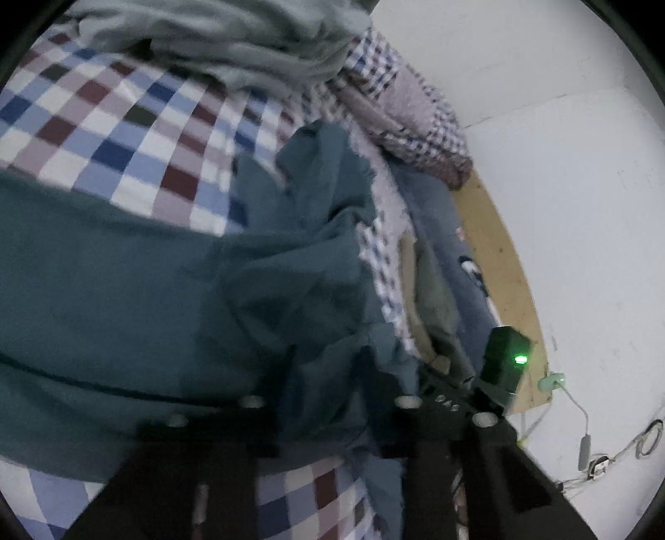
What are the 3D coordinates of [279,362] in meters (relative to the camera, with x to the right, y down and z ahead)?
(-0.023, 0.036, 0.119)

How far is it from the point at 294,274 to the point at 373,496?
0.666ft

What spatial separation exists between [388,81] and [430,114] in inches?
8.98

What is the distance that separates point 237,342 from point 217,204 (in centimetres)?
9.3

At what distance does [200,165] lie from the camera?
0.15 meters

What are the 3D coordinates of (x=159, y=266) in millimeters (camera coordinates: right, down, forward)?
(-70, -9, 91)

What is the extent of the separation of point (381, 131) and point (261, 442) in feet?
2.89

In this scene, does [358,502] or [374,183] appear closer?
[358,502]

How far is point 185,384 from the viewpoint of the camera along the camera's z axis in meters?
0.08

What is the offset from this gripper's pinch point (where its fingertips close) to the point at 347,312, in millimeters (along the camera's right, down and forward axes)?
(14, -18, 41)

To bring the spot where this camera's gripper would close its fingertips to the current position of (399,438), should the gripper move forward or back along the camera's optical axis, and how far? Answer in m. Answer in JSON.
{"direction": "back", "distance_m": 0.066}

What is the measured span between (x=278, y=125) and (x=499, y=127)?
150.8 centimetres

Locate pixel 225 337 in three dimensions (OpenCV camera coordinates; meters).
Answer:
(-0.045, 0.022, 0.105)

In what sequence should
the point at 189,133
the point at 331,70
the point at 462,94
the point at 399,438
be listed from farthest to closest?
the point at 462,94
the point at 331,70
the point at 189,133
the point at 399,438

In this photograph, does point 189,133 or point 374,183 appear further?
point 374,183

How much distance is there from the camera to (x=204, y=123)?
0.16 metres

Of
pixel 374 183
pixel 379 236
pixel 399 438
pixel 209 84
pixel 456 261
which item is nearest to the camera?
pixel 399 438

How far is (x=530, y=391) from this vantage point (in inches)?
27.89

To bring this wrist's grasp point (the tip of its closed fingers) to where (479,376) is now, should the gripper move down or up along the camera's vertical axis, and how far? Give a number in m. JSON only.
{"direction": "down", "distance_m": 0.065}

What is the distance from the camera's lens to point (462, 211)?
1.05m

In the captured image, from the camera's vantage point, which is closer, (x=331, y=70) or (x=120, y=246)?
(x=120, y=246)

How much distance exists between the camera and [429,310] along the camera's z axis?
17.76 inches

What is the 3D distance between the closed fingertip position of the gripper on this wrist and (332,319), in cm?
3.3

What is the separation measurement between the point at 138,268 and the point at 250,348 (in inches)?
2.44

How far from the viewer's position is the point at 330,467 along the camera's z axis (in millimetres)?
137

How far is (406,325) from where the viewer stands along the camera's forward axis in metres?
0.44

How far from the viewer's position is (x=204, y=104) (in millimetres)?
167
